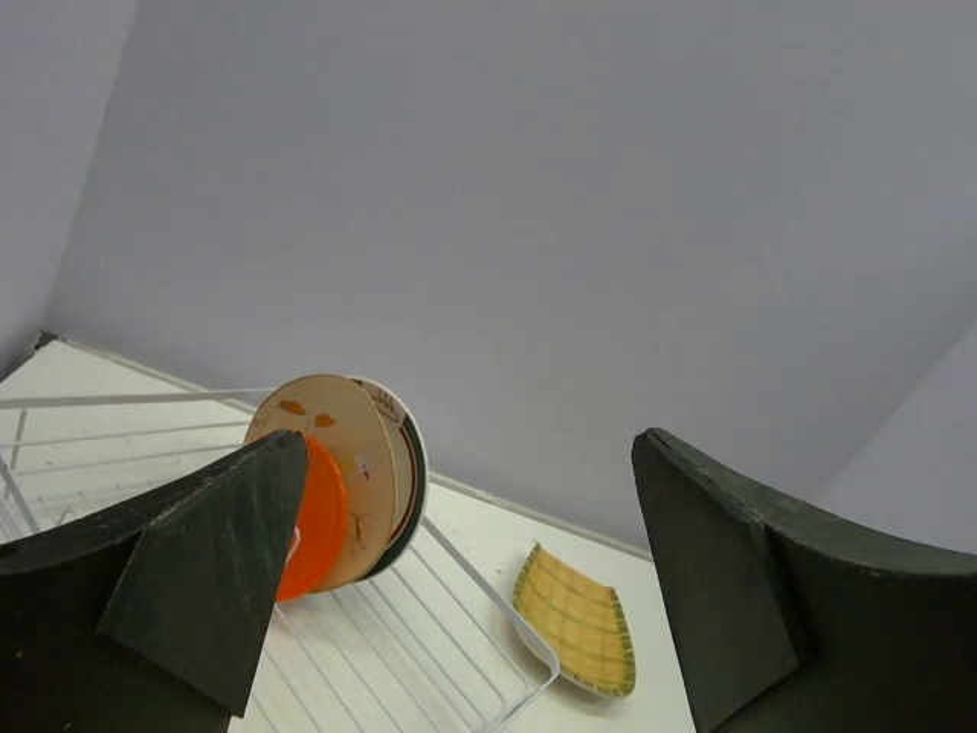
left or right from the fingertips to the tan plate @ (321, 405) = left
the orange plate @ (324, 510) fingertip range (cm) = 40.3
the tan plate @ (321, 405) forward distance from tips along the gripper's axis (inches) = 10.0
